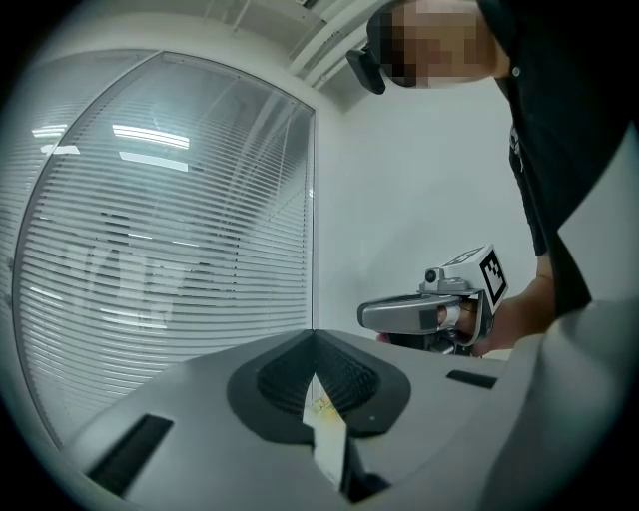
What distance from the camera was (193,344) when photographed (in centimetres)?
32.6

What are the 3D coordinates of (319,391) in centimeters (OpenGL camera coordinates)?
(0.6, -57.8, -51.4)

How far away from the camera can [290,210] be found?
0.601m

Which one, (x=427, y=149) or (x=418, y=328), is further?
(x=427, y=149)

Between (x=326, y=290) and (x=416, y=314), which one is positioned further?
(x=326, y=290)

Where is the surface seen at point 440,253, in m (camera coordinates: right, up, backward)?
(0.463, 0.013, -0.480)

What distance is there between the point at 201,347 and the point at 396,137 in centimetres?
126.4

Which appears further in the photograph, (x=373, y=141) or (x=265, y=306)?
(x=373, y=141)

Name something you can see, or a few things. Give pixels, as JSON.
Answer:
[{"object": "thin white strip", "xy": [326, 432]}]

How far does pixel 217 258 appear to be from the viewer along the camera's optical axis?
1.358 ft

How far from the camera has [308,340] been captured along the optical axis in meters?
0.097

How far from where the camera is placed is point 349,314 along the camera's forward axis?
2.147 ft

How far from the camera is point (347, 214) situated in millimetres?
783

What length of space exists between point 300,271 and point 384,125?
1.014m

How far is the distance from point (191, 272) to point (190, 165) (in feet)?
1.189

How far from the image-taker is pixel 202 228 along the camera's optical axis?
1.287 ft

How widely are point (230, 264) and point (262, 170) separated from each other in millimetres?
392

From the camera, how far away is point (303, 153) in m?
0.681
